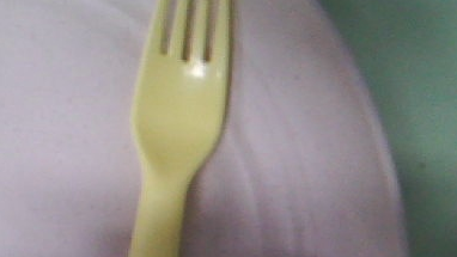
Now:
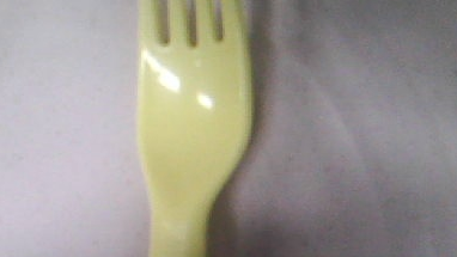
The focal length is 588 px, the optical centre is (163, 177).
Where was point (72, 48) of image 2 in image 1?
[17, 57]
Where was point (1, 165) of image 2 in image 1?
out of view
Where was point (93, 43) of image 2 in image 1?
[34, 53]
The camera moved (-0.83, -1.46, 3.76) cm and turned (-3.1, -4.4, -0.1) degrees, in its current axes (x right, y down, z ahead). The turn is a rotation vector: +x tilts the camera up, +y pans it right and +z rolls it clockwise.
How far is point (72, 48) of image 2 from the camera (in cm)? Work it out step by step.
Match in image 1: (17, 57)
Lens distortion: small
With the camera's turn undone = (17, 57) rotated by (3.1, 4.4, 0.1) degrees = (63, 25)
Shift in y = 25 - 48 = -23 px
Pixels from centre = 25 - 177 = -152 px
Depth = (focal length * move down - pixels from centre * move ahead) / shift = (588 * (-1.46) - (-152) * 3.76) / (-23) = (-858.48 - (-571.52)) / (-23) = -286.96 / (-23) = 12.5 cm
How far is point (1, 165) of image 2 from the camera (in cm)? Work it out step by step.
Match in image 1: out of view, so can't triangulate
Estimated depth ≈ 13.2 cm
